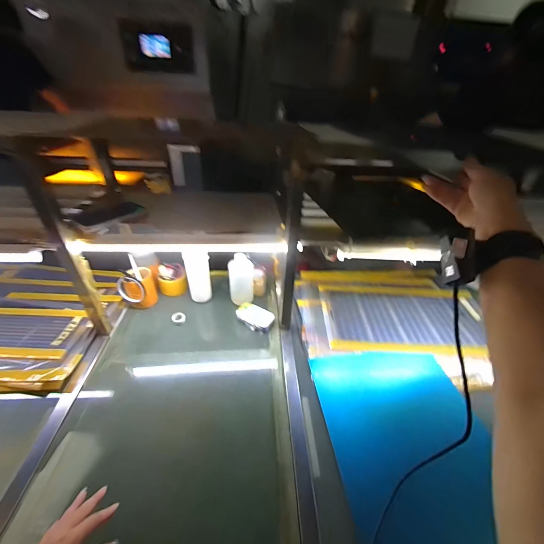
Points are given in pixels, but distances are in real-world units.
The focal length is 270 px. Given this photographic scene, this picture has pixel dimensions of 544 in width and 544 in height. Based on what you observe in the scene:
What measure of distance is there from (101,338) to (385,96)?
7.750 ft

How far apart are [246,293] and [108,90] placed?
1.797 metres

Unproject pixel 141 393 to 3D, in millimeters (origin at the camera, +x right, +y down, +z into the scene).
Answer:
(-347, 323, 719)

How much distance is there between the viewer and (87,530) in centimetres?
36.5

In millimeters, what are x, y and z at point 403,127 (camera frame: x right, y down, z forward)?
(984, -1074, 2019)

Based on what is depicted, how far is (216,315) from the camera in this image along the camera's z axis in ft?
2.820

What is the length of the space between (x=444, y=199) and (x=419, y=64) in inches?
80.84

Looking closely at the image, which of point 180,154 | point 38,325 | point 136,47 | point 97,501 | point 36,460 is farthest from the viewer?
point 136,47

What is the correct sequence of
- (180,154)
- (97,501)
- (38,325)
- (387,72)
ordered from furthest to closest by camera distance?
(387,72)
(180,154)
(38,325)
(97,501)

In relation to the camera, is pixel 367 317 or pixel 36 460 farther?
pixel 367 317

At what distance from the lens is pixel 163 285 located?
858mm

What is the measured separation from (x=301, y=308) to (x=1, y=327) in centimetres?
81.2

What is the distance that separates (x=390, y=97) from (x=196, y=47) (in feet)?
4.586

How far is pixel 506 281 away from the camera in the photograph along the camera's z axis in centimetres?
28.4

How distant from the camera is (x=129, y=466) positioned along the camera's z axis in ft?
1.693

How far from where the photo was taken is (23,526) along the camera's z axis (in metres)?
0.422

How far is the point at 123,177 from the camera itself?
4.859 ft

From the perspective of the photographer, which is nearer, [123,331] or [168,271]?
[123,331]

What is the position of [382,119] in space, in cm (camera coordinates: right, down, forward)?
(85.6, -117.8, 209.3)

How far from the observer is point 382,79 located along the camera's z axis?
196.5cm

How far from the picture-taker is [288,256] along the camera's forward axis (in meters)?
0.643

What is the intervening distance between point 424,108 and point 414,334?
1822mm
